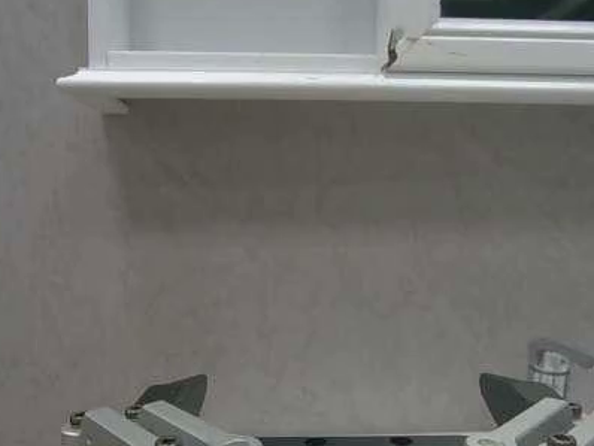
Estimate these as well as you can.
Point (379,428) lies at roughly 65 cm from the camera.
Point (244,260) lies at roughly 63 cm from the camera.
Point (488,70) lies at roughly 53 cm from the camera.
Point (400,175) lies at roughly 64 cm from the camera.
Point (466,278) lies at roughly 64 cm from the camera.
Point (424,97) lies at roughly 53 cm from the camera.
